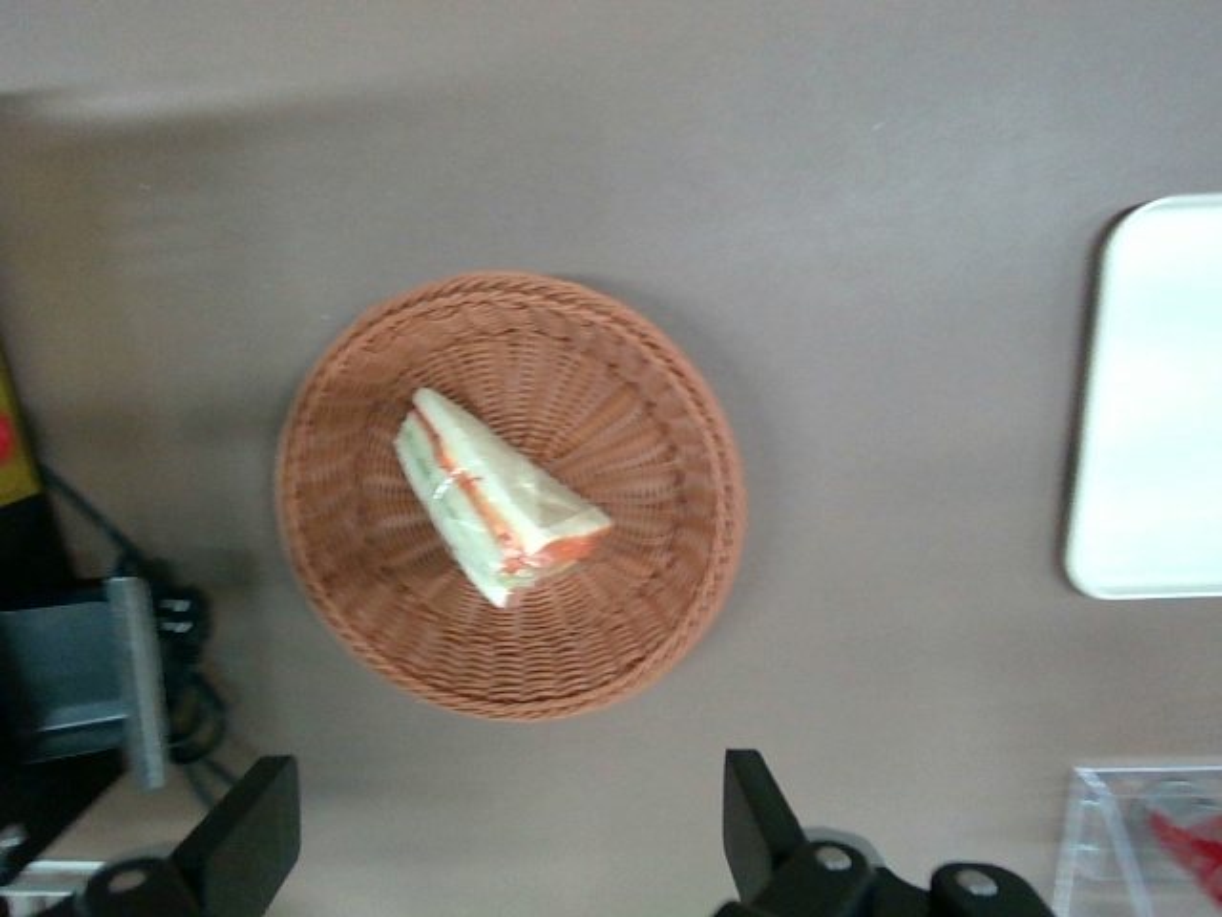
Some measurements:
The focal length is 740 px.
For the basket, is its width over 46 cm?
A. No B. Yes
A
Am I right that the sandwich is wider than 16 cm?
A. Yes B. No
B
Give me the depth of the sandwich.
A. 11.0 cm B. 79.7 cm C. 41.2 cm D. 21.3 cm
C
